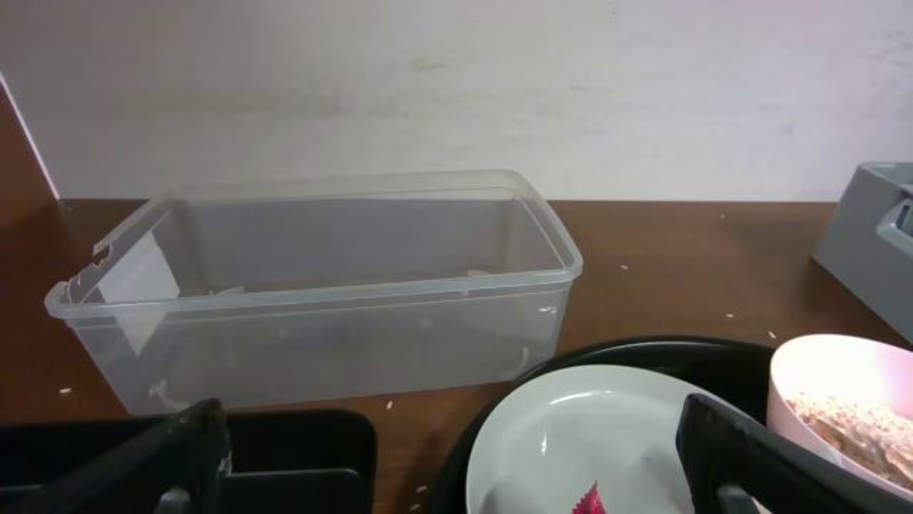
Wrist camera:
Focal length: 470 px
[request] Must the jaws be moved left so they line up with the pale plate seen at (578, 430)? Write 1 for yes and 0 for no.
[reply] 0
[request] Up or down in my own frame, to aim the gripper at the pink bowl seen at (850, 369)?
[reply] down
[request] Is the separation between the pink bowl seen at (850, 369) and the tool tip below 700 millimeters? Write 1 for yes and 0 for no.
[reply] 1
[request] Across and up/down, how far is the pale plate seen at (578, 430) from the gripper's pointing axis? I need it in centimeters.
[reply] right 7.7 / down 15.3
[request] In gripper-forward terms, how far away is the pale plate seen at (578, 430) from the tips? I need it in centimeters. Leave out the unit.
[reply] 14.3
